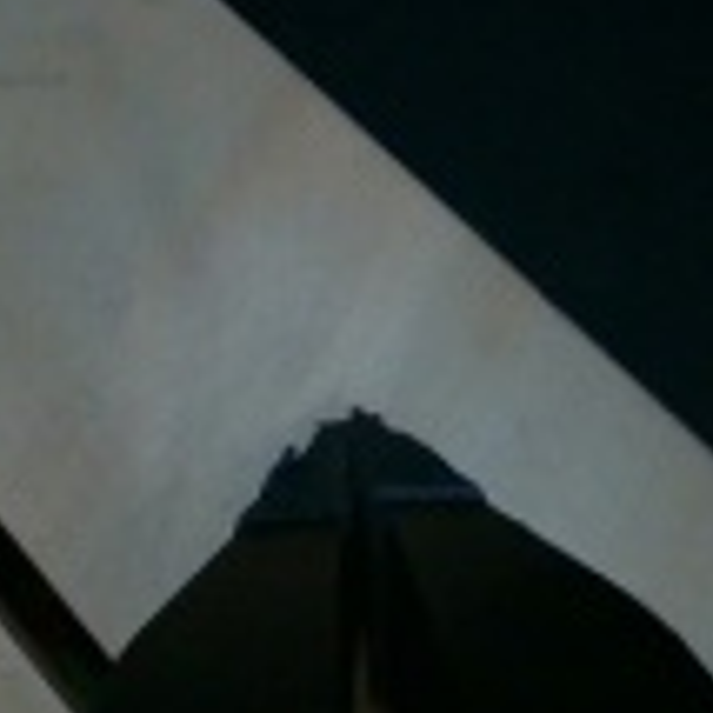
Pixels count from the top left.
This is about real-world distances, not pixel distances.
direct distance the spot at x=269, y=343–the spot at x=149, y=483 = 1.0 inches
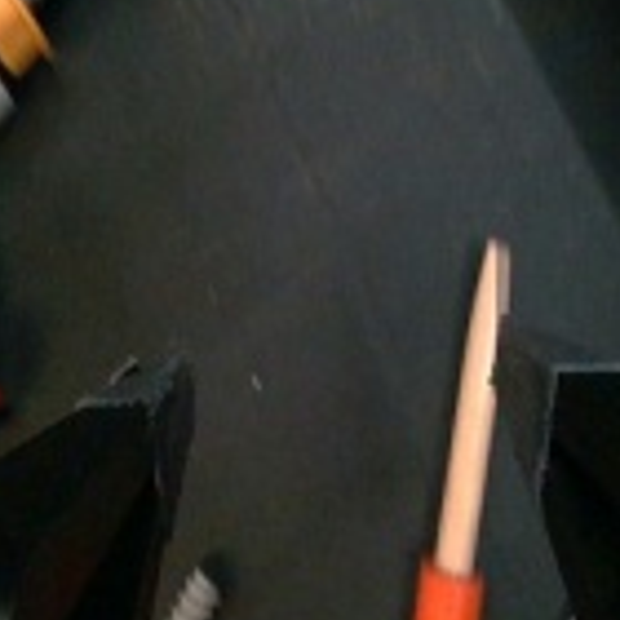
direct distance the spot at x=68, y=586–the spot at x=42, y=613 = 0.3 inches
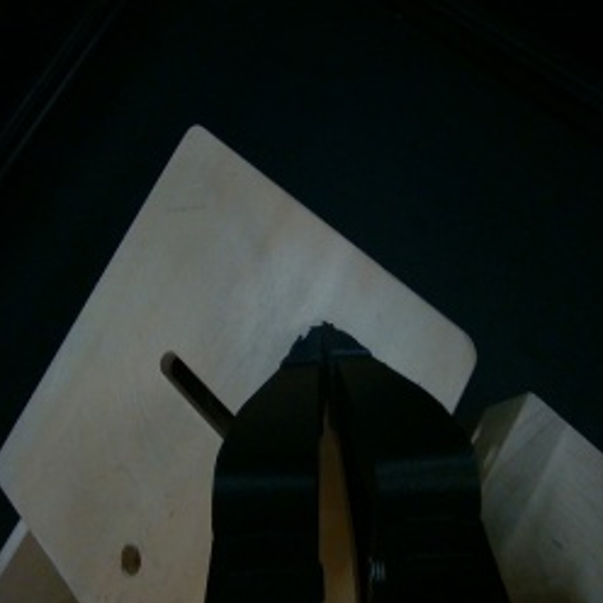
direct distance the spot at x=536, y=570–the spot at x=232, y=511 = 4.2 inches
